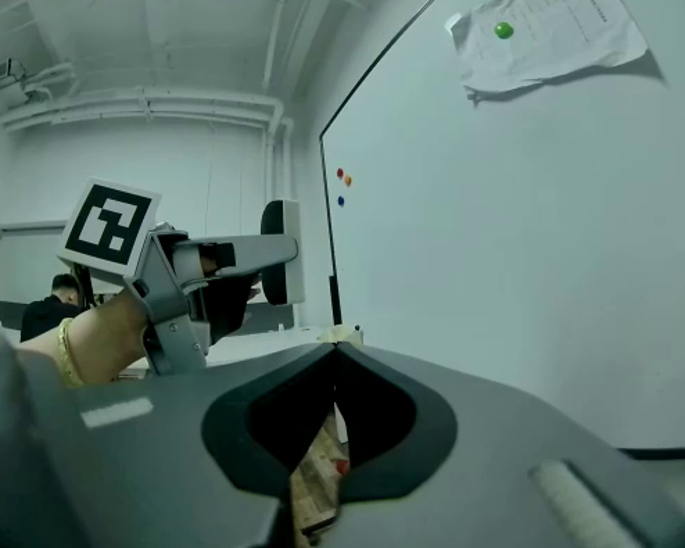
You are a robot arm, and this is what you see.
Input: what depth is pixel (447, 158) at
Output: Pixel (447, 158) sits about 321 millimetres away.
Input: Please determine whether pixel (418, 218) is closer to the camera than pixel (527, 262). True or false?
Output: False.
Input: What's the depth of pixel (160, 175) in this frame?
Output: 1393 millimetres, roughly.
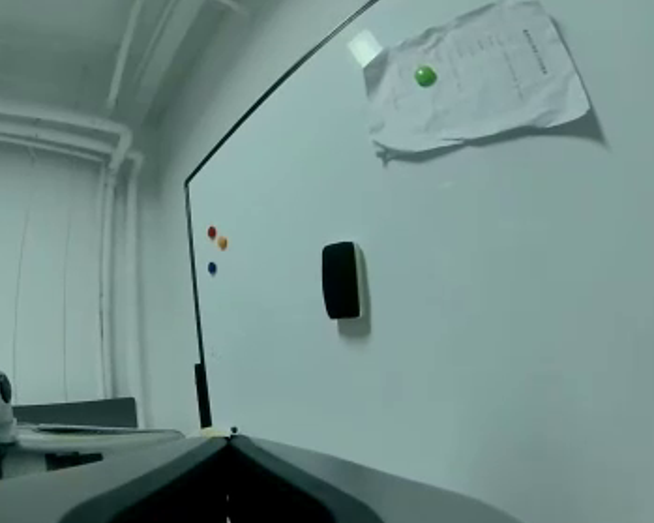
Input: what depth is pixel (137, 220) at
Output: Pixel (137, 220) sits about 1804 millimetres away.
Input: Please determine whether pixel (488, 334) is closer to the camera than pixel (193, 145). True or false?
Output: True.
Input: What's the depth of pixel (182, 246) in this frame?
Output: 1589 millimetres, roughly.
